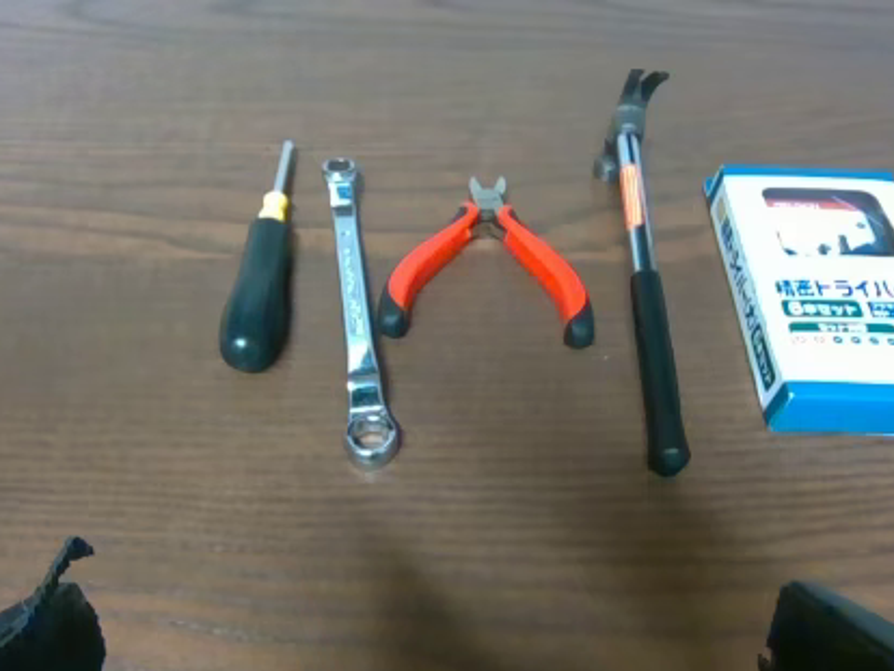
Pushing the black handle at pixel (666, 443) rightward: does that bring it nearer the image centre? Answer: no
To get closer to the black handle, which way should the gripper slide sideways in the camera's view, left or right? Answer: right
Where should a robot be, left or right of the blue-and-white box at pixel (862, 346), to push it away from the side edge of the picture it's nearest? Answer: right
